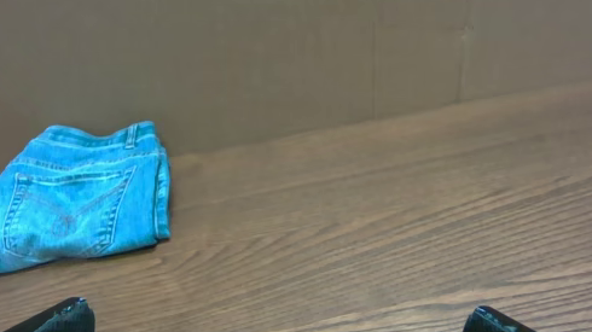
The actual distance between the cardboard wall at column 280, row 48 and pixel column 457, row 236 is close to 34.8 centimetres.
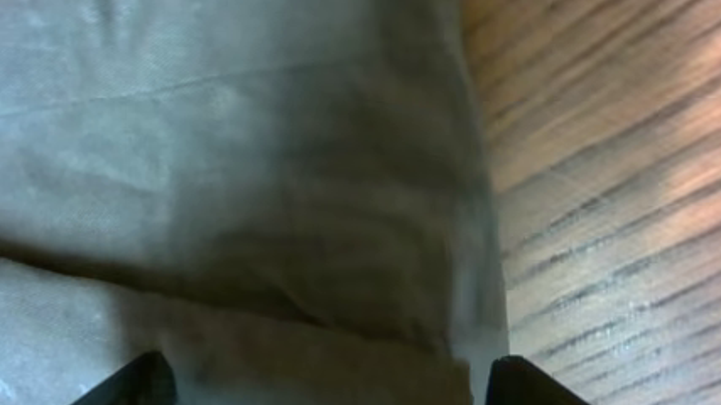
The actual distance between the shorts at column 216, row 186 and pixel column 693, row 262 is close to 9.4 centimetres.
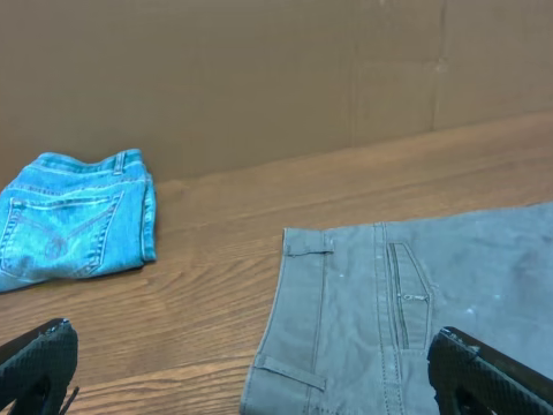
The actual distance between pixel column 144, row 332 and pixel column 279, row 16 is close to 43.7 centimetres.
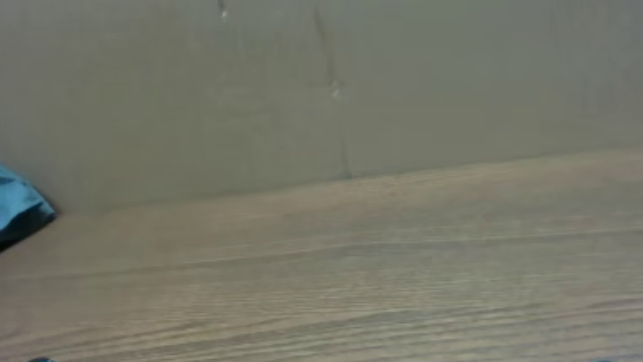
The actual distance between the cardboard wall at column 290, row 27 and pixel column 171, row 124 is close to 19.1 centimetres.
